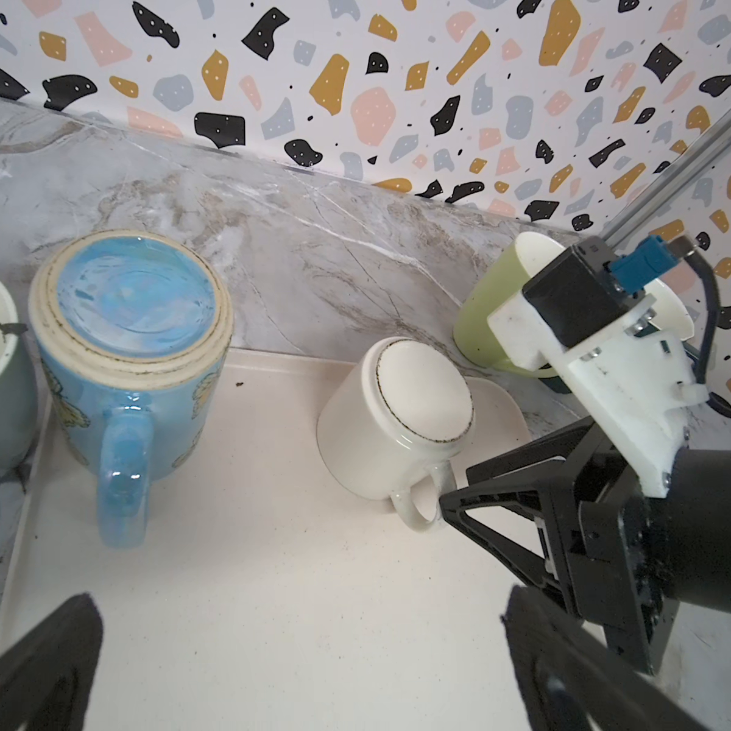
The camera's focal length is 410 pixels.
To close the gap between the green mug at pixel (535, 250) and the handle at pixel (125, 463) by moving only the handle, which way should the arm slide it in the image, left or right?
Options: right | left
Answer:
right
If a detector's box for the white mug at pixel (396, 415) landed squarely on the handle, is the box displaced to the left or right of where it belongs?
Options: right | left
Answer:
left
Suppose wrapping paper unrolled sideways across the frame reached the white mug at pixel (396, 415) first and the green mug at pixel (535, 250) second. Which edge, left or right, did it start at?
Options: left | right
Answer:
left
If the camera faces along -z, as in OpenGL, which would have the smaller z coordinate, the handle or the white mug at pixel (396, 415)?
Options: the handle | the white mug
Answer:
the white mug
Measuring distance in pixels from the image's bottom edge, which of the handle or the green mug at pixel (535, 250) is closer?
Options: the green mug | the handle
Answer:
the handle
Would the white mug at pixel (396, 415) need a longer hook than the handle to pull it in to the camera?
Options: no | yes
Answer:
yes
